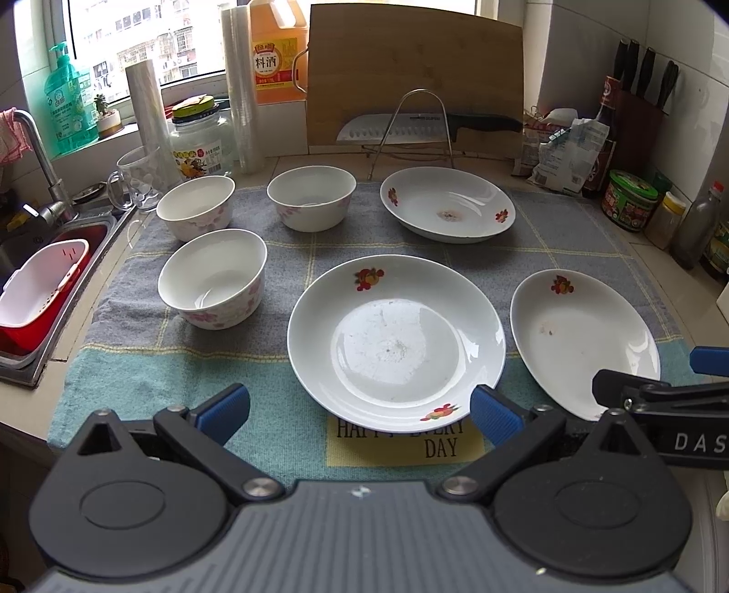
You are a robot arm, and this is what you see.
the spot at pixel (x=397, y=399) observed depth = 263 mm
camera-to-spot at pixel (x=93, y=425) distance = 70 mm
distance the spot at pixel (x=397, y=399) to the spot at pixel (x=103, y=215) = 612 mm
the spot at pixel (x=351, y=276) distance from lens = 329 mm
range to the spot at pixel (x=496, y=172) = 560 mm
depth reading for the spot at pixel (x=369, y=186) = 493 mm
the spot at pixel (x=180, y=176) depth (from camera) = 493 mm
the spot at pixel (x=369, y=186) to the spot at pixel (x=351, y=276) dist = 224 mm
